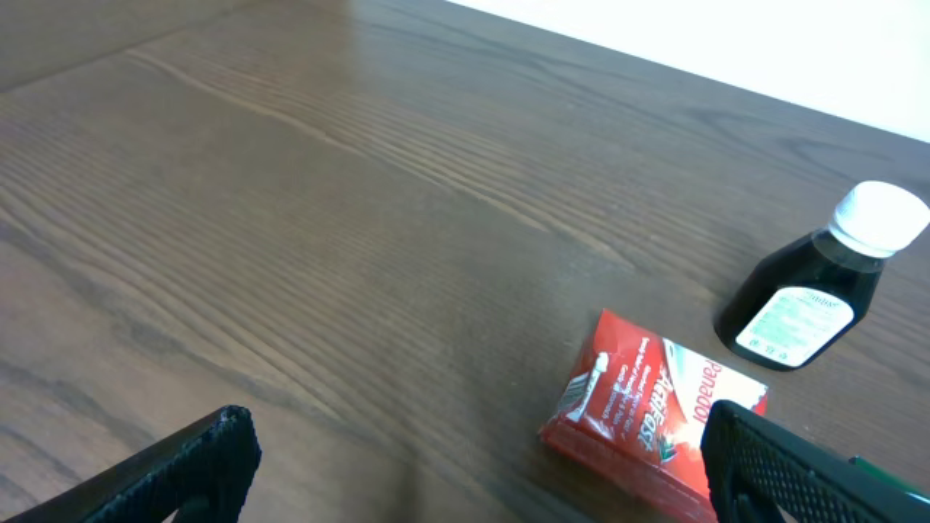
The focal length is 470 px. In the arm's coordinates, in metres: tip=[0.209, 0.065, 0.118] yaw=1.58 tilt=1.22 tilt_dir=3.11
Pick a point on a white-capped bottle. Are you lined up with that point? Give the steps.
White-capped bottle: pixel (802, 299)
Spot straight below the gripper: below the picture
Offset right in the picture ≈ 0.176 m
Offset up in the picture ≈ 0.106 m
Picture right, in the arm's axes = (cos(yaw), sin(yaw)) = (cos(1.58), sin(1.58)) = (-0.009, 1.000)
Picture up, in the arm's axes = (-sin(yaw), cos(yaw)) = (-1.000, -0.009)
Move = offset right × picture right + offset up × picture up = 0.176 × (-0.009, 1.000) + 0.106 × (-1.000, -0.009) = (-0.108, 0.175) m
Target = tip + move = (0.209, 0.065) + (-0.108, 0.175) = (0.101, 0.240) m
Distance to move = √((-0.108)² + 0.175²) = 0.206 m
Lined up (within 0.02 m)? 0.206 ≥ 0.02, so no
